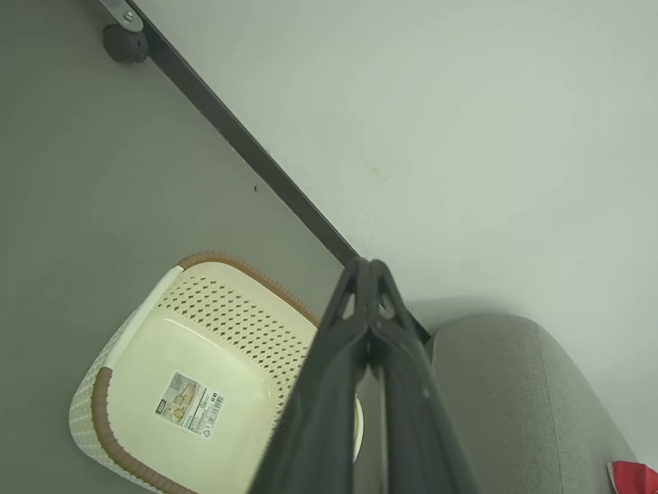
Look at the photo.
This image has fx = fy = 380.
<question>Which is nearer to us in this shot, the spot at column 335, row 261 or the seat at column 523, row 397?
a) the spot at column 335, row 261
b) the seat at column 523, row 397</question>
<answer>b</answer>
